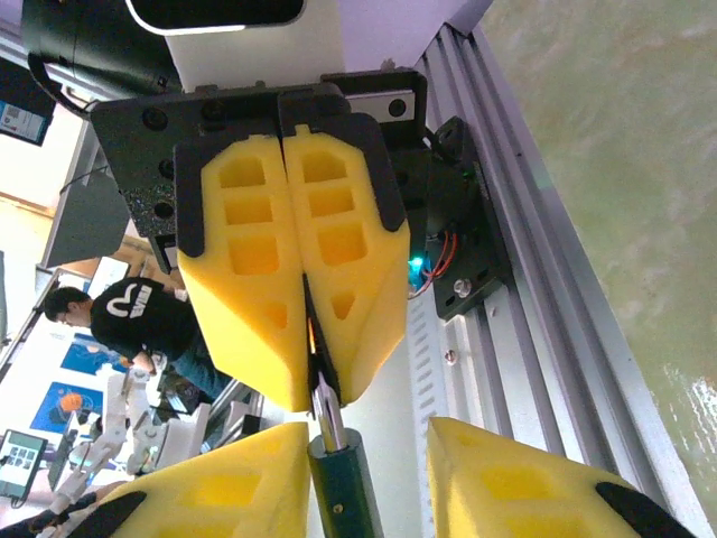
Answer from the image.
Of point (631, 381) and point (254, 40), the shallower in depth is point (254, 40).
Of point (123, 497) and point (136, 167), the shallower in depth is point (123, 497).
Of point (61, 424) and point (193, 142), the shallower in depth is point (193, 142).
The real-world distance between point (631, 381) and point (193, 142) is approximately 8.2 inches.
